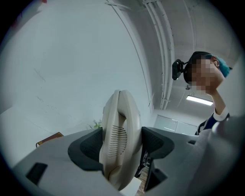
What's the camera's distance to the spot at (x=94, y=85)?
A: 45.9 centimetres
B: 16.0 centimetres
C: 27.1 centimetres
A
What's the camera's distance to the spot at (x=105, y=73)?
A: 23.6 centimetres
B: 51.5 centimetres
B
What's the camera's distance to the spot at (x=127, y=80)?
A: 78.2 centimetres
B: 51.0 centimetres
A
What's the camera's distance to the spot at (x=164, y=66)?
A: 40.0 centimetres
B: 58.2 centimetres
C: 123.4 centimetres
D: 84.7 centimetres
C
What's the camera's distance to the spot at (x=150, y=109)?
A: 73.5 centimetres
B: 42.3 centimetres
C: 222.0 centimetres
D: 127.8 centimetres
C
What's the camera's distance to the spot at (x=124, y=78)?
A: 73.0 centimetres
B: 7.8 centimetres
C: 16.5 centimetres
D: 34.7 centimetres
A
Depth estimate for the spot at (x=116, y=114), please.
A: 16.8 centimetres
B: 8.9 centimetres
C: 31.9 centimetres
B
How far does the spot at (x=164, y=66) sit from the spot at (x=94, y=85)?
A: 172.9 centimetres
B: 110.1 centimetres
A
